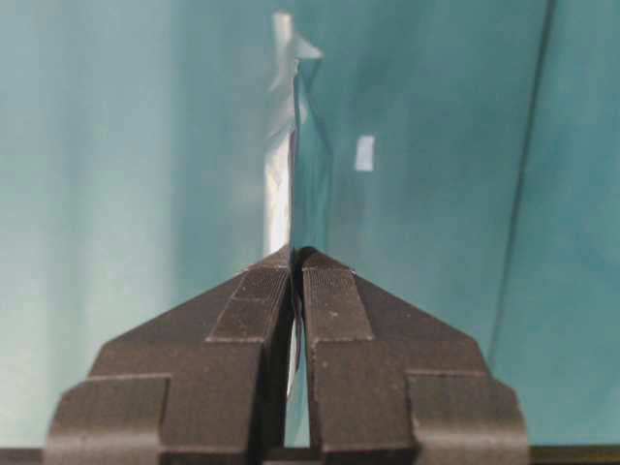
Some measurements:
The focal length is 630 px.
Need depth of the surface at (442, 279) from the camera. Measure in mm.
Roughly 357 mm
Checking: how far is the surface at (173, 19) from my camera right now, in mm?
Roughly 305 mm
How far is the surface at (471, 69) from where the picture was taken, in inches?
Roughly 12.7 in
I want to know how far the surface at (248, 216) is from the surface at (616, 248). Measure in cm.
Roughly 21.1 cm
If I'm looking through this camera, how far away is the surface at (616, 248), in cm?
Roughly 36.0 cm
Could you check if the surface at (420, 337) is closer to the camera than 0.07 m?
No
